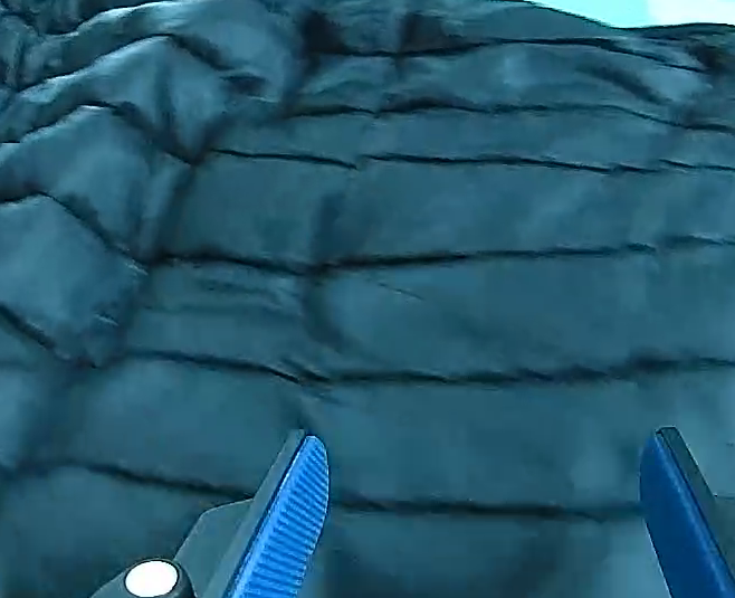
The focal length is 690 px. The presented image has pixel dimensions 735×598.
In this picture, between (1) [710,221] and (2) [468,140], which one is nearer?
(1) [710,221]

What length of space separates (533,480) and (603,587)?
0.034 meters

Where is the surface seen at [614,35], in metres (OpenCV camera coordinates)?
(0.114, -0.126, 0.294)

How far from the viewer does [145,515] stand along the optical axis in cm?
16.8

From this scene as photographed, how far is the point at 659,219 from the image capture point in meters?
0.220

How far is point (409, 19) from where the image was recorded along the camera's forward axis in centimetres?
30.9

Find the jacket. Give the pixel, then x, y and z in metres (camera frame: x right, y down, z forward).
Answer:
[430,281], at (0.020, -0.006, 0.215)

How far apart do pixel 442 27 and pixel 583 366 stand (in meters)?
0.191

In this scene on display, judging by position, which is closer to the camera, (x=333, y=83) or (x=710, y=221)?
(x=710, y=221)

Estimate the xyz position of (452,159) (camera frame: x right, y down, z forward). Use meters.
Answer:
(0.031, -0.052, 0.251)

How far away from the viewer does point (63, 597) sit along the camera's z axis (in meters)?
0.151

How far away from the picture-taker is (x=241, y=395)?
193mm

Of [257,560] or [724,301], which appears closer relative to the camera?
[257,560]

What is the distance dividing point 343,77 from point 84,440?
189 millimetres

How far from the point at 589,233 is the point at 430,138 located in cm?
7.6

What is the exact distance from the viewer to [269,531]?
92 millimetres

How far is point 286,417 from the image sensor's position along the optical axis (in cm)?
18.8

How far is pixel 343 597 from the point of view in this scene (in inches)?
6.03
